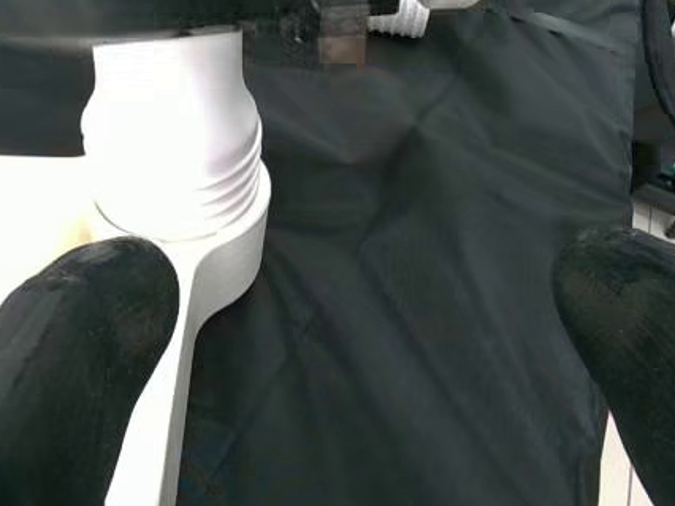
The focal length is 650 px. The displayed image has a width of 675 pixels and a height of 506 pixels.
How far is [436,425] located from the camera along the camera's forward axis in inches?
8.38

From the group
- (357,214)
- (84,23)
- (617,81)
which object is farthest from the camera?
(617,81)

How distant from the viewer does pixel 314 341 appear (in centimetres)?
22.8

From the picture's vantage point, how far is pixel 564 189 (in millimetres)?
304

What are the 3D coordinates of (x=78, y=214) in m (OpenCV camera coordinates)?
(-0.087, -0.013, 0.214)

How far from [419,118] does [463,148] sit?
0.029m

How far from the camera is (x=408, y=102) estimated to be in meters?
0.337

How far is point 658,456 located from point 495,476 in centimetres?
13.4

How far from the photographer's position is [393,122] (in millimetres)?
323

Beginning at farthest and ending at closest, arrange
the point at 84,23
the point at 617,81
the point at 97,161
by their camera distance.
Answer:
1. the point at 617,81
2. the point at 97,161
3. the point at 84,23

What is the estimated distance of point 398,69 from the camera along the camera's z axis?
0.358 metres

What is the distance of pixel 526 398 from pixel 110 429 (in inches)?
6.92

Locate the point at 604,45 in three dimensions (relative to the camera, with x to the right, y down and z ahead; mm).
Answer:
(166, -130, 405)

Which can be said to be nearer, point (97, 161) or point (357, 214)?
point (97, 161)

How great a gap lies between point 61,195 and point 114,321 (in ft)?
0.498

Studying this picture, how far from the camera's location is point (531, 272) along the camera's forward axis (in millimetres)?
266

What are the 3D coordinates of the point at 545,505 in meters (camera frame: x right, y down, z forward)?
(0.062, 0.075, 0.202)

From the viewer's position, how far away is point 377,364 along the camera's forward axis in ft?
0.740

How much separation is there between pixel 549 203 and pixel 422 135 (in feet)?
0.223

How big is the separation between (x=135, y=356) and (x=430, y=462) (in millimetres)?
139

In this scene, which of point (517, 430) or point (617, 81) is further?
point (617, 81)

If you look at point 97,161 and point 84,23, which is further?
point 97,161

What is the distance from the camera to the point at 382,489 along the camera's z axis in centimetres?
19.6
